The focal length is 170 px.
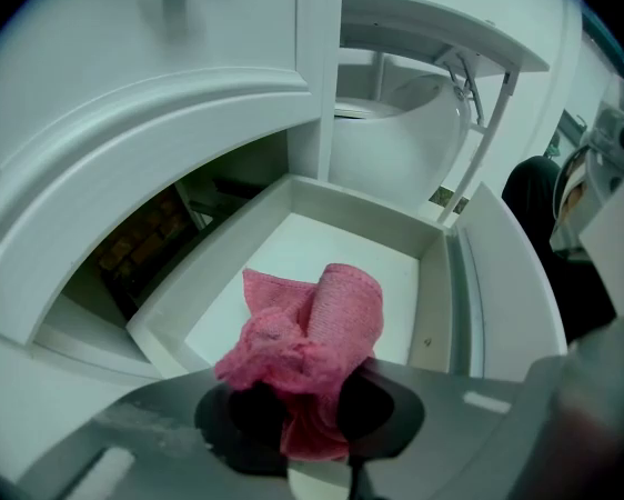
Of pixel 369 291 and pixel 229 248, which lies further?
pixel 229 248

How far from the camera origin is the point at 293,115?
0.134 m

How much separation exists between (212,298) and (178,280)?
0.050 meters

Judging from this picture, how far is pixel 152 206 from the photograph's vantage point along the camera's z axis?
1.188ft

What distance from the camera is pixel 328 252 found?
0.716 ft

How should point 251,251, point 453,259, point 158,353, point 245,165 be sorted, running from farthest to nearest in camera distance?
point 245,165 > point 251,251 > point 453,259 > point 158,353

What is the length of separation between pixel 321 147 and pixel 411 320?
0.794 feet

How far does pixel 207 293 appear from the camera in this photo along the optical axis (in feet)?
0.484

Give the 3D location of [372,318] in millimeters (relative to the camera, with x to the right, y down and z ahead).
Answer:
(32, 35, 82)

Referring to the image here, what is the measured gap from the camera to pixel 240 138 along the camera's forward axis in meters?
0.094

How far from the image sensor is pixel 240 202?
0.342 meters

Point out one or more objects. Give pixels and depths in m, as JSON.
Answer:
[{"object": "cloth", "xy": [311, 331], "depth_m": 0.075}]

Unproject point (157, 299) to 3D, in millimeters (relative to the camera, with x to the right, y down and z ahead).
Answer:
(-125, 38, 100)

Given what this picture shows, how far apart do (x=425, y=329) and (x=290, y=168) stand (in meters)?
0.267

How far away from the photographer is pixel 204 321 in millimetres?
144

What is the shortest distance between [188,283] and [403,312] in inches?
8.66

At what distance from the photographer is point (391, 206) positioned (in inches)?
7.88

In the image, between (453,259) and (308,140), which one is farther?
(308,140)
